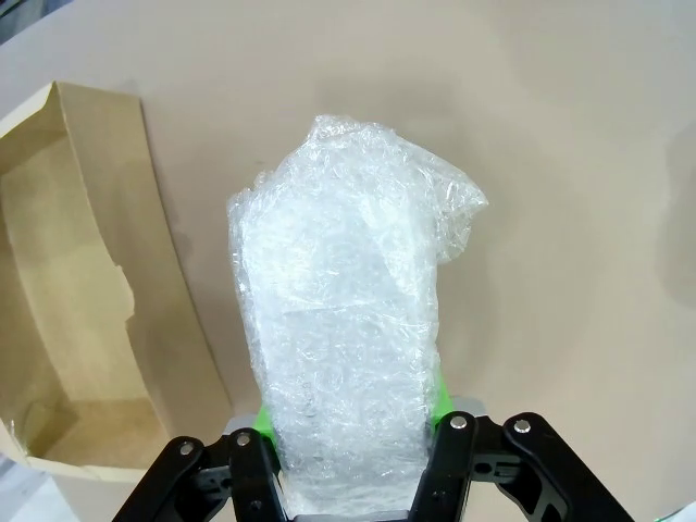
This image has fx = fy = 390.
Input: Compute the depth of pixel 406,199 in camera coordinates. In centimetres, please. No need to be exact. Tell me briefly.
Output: Relative to the camera, pixel 406,199 sits at a depth of 10cm.
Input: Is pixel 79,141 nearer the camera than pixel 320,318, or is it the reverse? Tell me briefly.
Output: Of pixel 79,141 and pixel 320,318, the lower depth value goes to pixel 320,318.
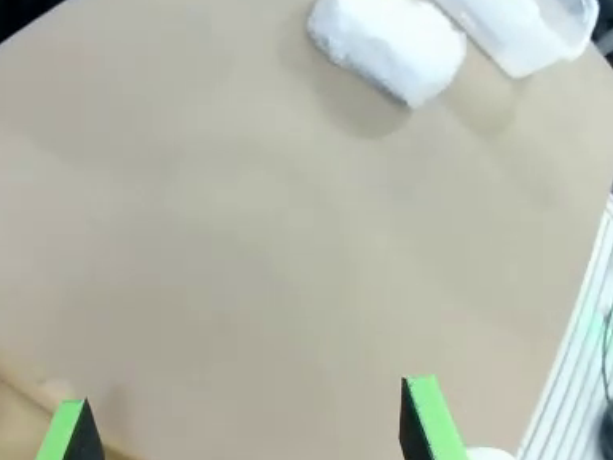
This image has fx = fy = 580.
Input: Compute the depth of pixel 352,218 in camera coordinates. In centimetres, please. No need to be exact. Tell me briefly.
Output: Relative to the camera, pixel 352,218 sits at a depth of 51cm.
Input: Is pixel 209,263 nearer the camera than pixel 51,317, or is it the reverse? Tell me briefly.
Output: Of pixel 209,263 and pixel 51,317, the lower depth value goes to pixel 51,317.
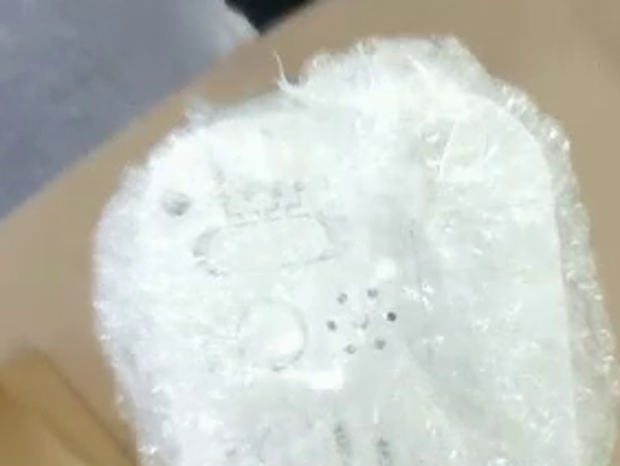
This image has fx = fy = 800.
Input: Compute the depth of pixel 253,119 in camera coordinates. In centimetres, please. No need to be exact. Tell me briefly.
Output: Relative to the camera, pixel 253,119 sits at a depth of 12cm.
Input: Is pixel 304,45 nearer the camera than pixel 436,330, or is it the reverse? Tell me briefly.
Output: Of pixel 304,45 and pixel 436,330, the lower depth value goes to pixel 436,330.
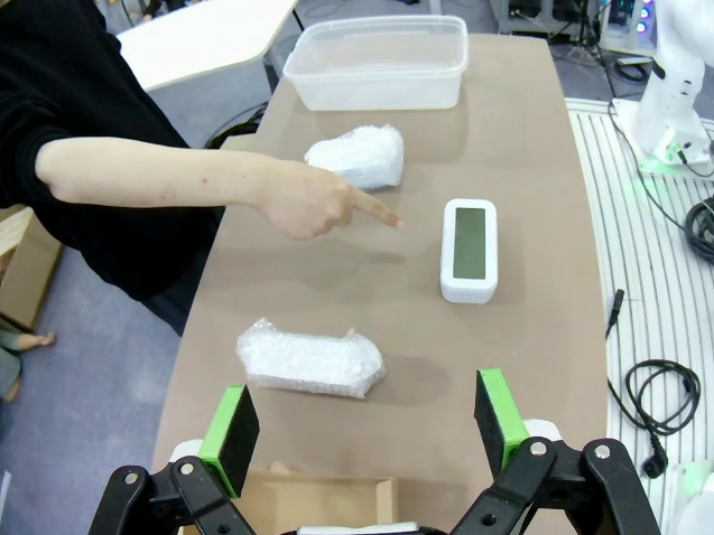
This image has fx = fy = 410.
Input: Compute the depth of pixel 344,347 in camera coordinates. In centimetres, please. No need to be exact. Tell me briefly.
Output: Relative to the camera, pixel 344,347 sits at a depth of 44cm.
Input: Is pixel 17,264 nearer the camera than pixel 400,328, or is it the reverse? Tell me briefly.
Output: Of pixel 17,264 and pixel 400,328, the lower depth value goes to pixel 400,328.
